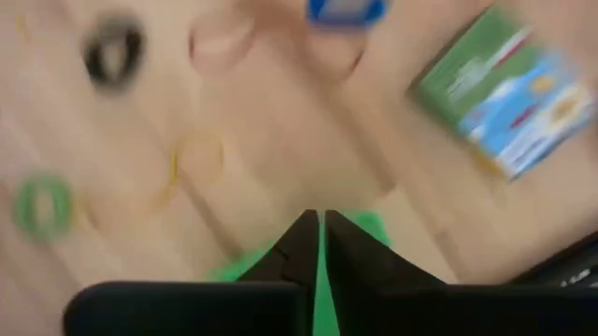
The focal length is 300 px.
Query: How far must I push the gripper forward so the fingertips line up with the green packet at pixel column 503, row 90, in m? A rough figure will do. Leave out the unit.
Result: 0.11
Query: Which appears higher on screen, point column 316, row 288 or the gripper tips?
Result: the gripper tips
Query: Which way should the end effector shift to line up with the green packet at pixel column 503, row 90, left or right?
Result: right
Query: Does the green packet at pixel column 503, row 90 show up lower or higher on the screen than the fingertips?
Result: higher
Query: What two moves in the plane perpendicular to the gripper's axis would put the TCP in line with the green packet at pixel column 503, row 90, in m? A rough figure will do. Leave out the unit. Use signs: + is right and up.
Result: 0.13, 0.04
